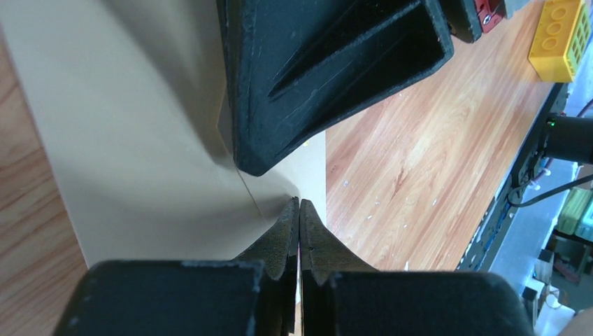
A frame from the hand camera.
camera depth of the spot at (x=377, y=234) (centimeters): 21.7
the spot at (x=78, y=24) camera range (centimeters): 8.3
depth order the spot at (x=426, y=140) vs the spot at (x=16, y=202) - farther: spot at (x=426, y=140)
the spot at (x=397, y=138)-the spot at (x=208, y=106) closer to camera: spot at (x=208, y=106)
d(the spot at (x=377, y=234), the spot at (x=397, y=138)) (centimeters): 7.0
the spot at (x=93, y=61) camera range (centimeters): 8.8
straight-line distance the spot at (x=93, y=61) to the spot at (x=426, y=140) (centimeters): 21.2
